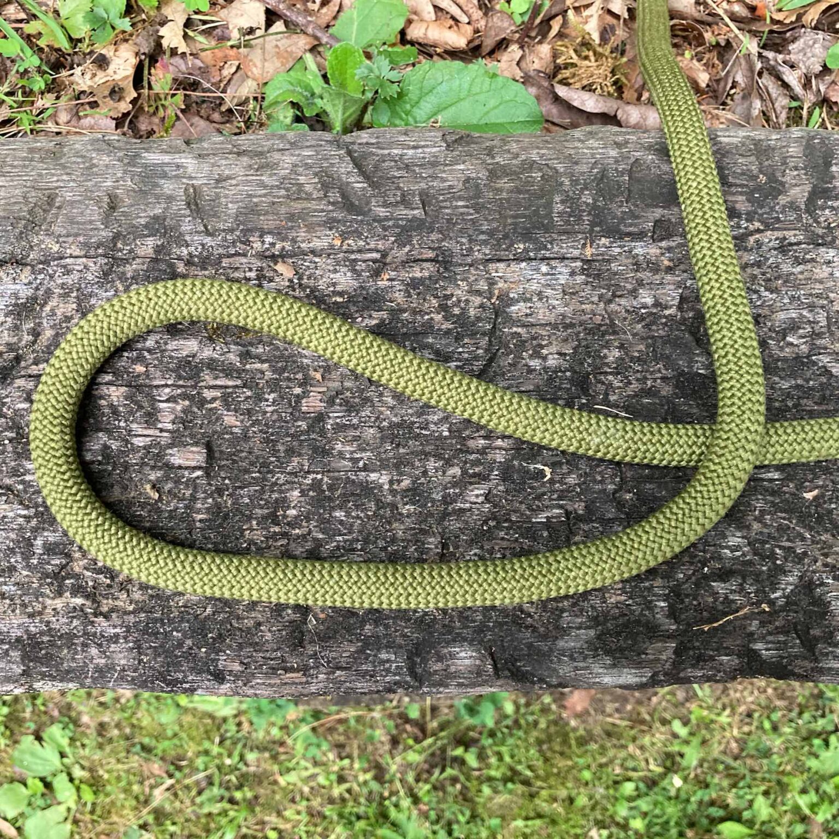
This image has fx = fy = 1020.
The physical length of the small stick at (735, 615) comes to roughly 1.9 centimeters.
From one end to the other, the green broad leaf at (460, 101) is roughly 4.8 centimeters.
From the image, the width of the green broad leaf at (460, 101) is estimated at 2.0 centimeters.
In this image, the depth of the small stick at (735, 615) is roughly 25.9 centimeters.
